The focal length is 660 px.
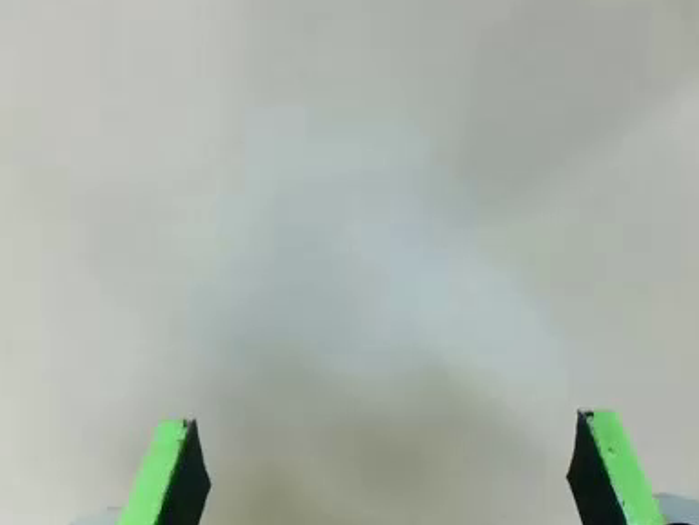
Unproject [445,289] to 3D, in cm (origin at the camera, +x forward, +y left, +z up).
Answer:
(25.5, -3.7, -1.1)

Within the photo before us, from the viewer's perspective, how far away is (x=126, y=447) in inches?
9.25

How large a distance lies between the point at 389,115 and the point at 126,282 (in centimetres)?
12.2

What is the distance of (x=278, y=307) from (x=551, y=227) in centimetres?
11.5

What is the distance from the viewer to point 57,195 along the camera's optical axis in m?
0.24

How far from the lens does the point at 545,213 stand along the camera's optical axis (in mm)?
264

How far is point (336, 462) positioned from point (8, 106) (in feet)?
0.64

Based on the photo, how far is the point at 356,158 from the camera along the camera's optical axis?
0.26 meters

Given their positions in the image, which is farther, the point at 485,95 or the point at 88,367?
the point at 485,95

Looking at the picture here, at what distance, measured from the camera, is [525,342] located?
25.7 cm

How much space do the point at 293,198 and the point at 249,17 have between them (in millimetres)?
79

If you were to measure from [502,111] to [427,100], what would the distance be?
0.105ft

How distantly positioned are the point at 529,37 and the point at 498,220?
0.09m

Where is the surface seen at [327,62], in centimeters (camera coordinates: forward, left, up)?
(25.9, 0.9, 8.1)

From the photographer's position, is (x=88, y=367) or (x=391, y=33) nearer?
(x=88, y=367)

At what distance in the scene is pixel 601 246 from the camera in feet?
0.87

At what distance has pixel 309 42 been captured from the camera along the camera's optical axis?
0.26m

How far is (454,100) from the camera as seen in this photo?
0.26m

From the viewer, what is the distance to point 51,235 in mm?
239

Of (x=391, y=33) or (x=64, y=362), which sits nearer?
(x=64, y=362)

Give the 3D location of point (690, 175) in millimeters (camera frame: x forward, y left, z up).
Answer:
(275, -157, 40)
